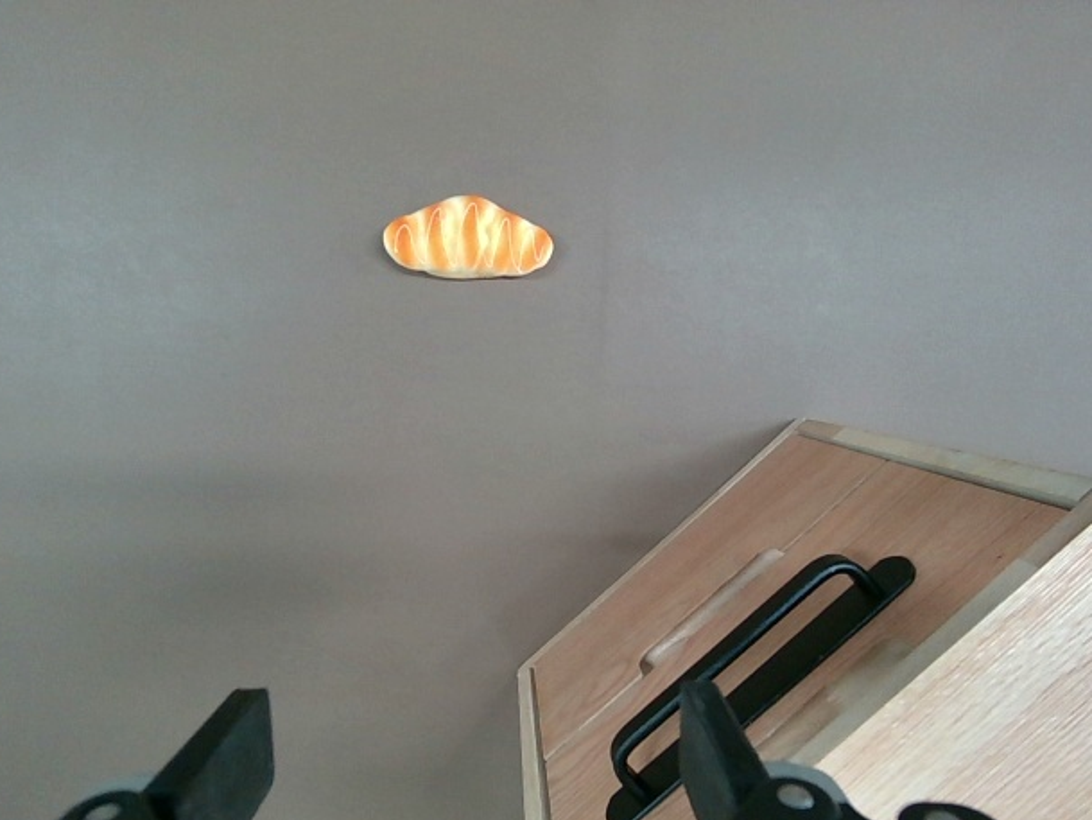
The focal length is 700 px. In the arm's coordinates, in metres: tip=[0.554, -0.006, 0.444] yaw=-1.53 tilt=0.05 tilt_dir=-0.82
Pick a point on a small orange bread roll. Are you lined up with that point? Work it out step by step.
Small orange bread roll: at (468, 237)
Where the gripper would land: (488, 435)
Error right in the picture ≈ -0.013 m
Error up in the picture ≈ 0.157 m
Picture right, in the arm's axes = (cos(yaw), sin(yaw)) = (cos(-1.53), sin(-1.53)) = (0.041, -0.999)
Picture up, in the arm's axes = (-sin(yaw), cos(yaw)) = (0.999, 0.041)
Move = error right * picture right + error up * picture up = -0.013 * (0.041, -0.999) + 0.157 * (0.999, 0.041) = (0.156, 0.019) m
Target = tip + move = (0.554, -0.006) + (0.156, 0.019) = (0.710, 0.013) m
Length of the move = sqrt(0.156^2 + 0.019^2) = 0.157 m
Lined up (within 0.02 m)? 0.157 >= 0.02, so no
